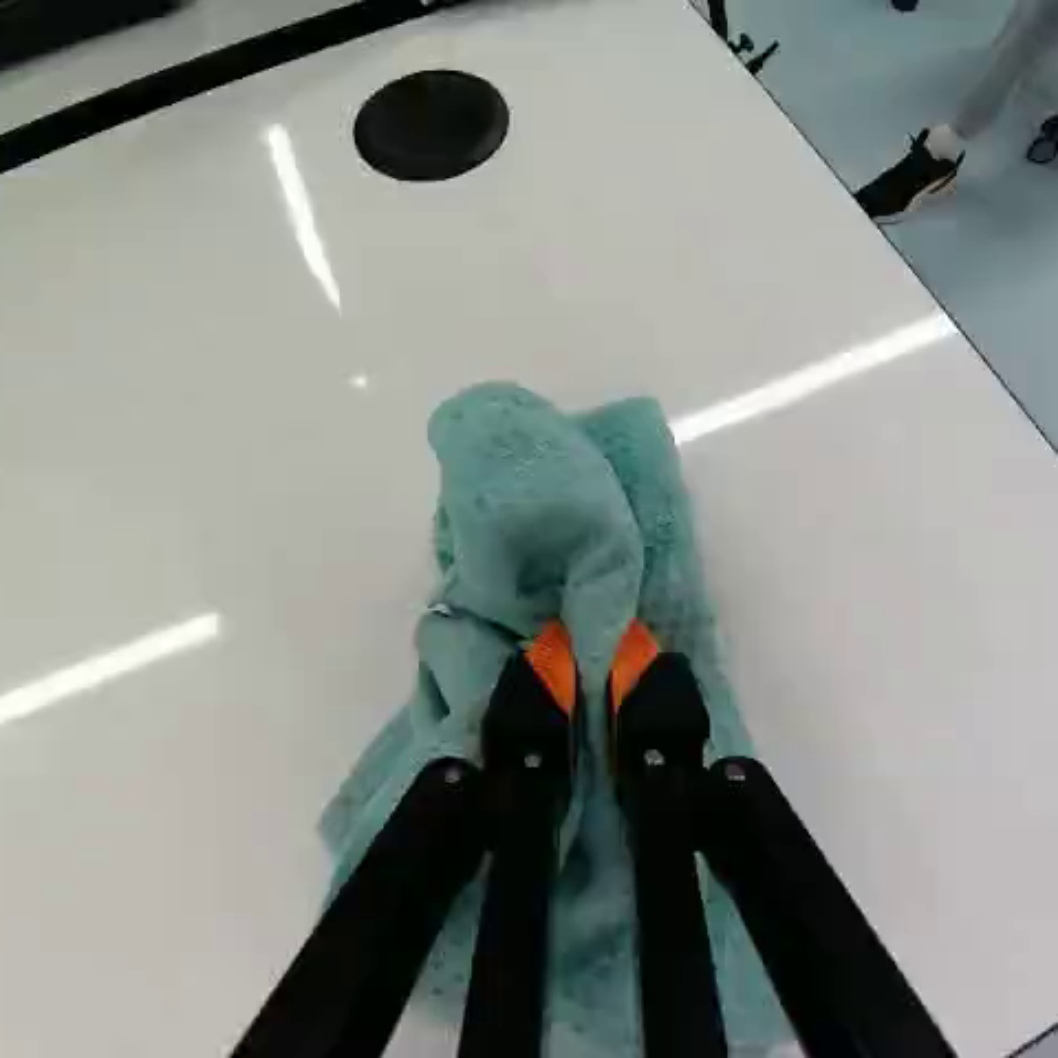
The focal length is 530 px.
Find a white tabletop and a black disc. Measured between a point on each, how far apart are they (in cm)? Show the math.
White tabletop: pixel (128, 474), depth ≈ 24.2 cm
Black disc: pixel (433, 126), depth ≈ 30.1 cm
Difference across the image ≈ 24.4 cm
Depth difference = 30.1 - 24.2 = 5.9 cm
Straight-line distance = √(difference across the image² + depth difference²) = √(24.4² + 5.9²) = 25.1 cm
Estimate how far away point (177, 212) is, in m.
0.29
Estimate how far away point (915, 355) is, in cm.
25.6
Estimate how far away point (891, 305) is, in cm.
26.5
